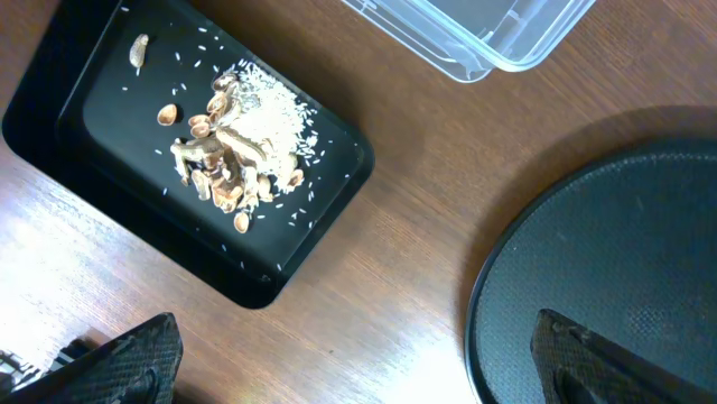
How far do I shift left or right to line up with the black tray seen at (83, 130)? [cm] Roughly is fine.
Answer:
26 centimetres to the left
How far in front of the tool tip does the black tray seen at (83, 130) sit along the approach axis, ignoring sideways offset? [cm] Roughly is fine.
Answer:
26 centimetres
